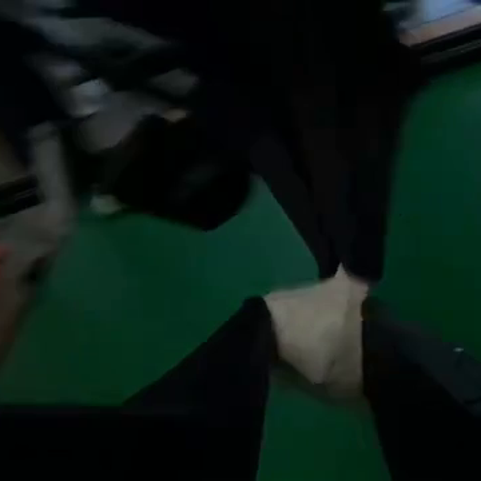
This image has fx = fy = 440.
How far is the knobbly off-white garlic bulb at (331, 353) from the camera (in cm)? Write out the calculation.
Actual span ≈ 2.7 cm
Opposite edges: (314, 284), (343, 396)
Apparent span = √((343 - 314)² + (396 - 284)²) = 116 px
Distance from the camera = focal length · actual span / apparent span = 440 · 2.7 / 116 = 10.2 cm
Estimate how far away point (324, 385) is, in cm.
9.7
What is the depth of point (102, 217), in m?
0.54
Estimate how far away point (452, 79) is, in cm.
50.1
